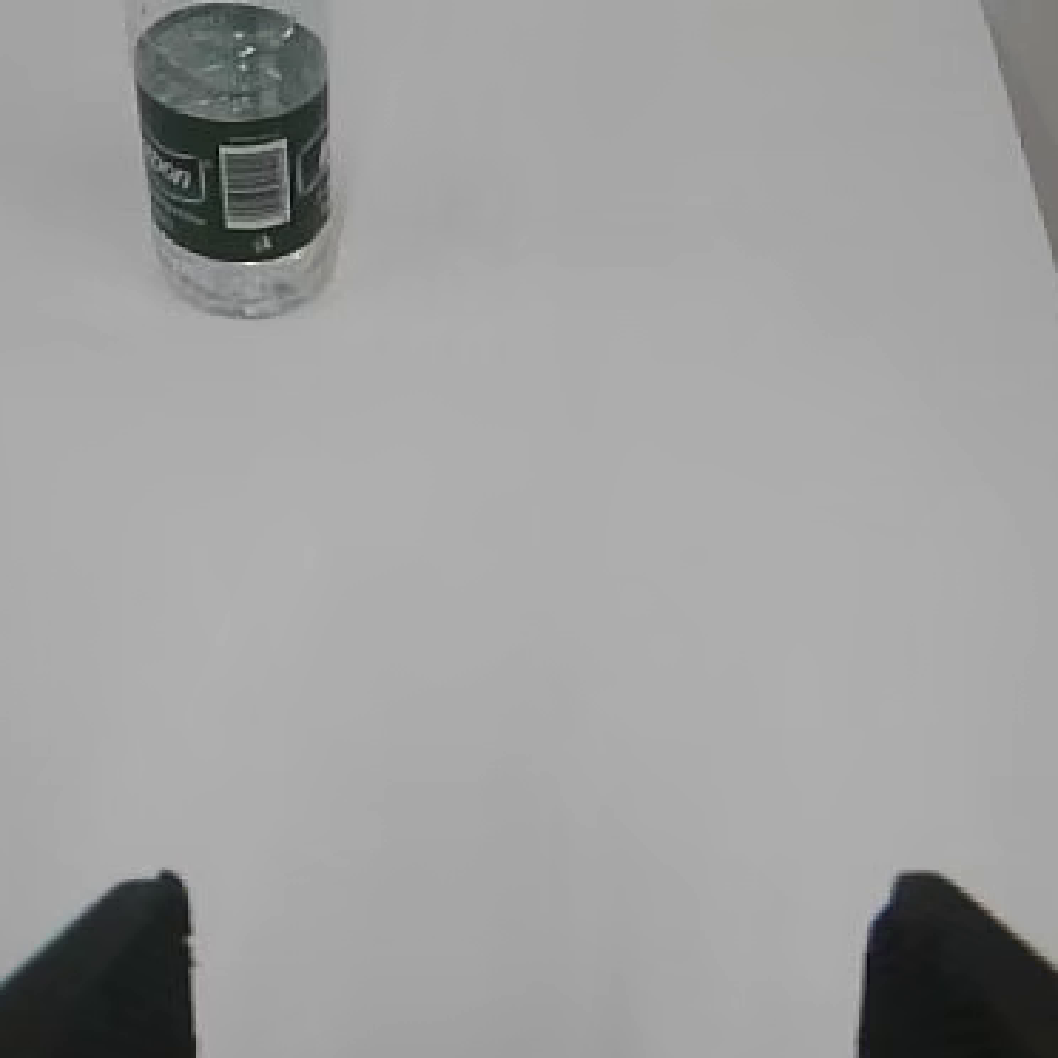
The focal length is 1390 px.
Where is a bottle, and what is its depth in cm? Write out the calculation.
Location: (228, 72)
Edge pixels: (145, 161), (329, 152)
Size in the image = √((329 - 145)² + (161 - 152)²) = 184 px
Physical size ≈ 5.7 cm
Distance = focal length · physical size / size in the image = 1390 · 5.7 / 184 = 43.1 cm
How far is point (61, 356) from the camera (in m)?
0.46
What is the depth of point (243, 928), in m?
0.35
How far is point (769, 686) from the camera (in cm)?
41.3
